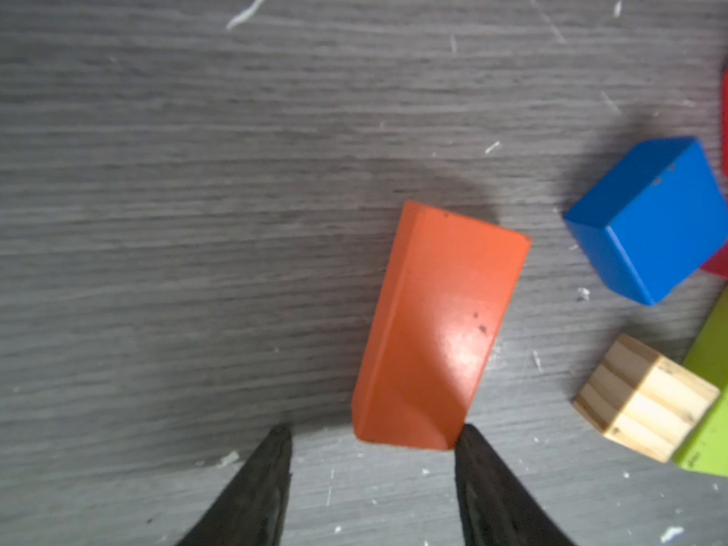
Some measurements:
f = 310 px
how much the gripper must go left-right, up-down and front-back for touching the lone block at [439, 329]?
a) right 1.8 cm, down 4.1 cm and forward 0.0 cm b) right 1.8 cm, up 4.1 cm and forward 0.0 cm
b

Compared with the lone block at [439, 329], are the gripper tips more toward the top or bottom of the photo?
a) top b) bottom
b

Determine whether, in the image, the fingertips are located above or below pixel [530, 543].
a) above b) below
a

